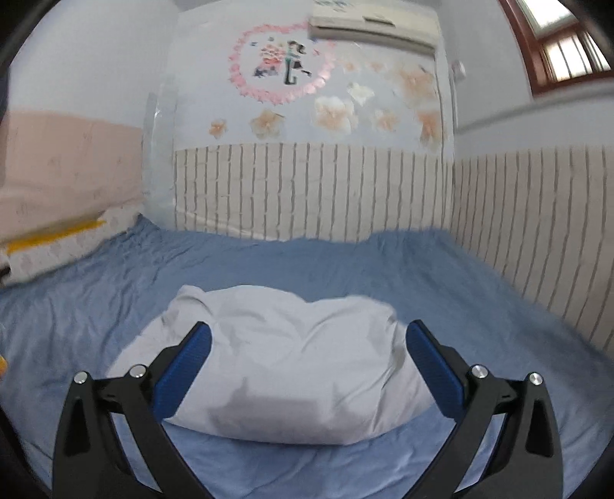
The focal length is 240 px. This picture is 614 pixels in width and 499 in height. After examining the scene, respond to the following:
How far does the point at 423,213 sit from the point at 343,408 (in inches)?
57.29

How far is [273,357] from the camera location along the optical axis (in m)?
0.293

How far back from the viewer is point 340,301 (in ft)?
1.360

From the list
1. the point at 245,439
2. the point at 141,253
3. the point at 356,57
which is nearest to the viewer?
the point at 245,439

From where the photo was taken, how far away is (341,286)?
83.7 centimetres

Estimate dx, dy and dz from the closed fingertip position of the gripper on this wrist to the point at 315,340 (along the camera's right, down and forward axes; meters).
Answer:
(0.011, 0.098, 0.213)

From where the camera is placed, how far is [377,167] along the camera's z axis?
4.459ft

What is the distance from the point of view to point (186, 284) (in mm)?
763

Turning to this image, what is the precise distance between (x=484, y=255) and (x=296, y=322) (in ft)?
3.982

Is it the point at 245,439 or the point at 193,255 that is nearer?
the point at 245,439

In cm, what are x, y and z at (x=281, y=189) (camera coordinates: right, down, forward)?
(-15.4, -38.1, 139.9)

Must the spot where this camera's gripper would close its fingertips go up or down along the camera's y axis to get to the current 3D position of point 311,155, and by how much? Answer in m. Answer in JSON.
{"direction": "up", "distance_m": 0.618}

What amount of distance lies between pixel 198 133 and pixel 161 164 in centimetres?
34.4

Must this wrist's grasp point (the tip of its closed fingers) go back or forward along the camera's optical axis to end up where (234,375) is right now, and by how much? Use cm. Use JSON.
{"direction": "forward", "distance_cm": 13.3}

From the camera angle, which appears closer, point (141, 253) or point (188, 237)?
point (141, 253)

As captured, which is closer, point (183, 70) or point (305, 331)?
point (305, 331)

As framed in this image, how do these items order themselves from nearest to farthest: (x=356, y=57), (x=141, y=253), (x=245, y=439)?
(x=245, y=439) < (x=141, y=253) < (x=356, y=57)

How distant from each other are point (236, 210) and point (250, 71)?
96.5 cm

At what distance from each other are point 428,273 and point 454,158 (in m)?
0.972

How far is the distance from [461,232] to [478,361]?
1126 millimetres

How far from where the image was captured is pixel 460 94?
3.615ft

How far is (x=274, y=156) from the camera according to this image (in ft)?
4.430

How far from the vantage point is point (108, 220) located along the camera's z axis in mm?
1014

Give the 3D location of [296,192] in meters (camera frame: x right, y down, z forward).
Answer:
(-0.063, -0.359, 1.402)

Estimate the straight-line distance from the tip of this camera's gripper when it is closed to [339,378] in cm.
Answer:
20.7

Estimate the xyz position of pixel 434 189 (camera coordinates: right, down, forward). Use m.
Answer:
(0.849, -0.415, 1.387)

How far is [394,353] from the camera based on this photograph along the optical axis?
1.097 feet
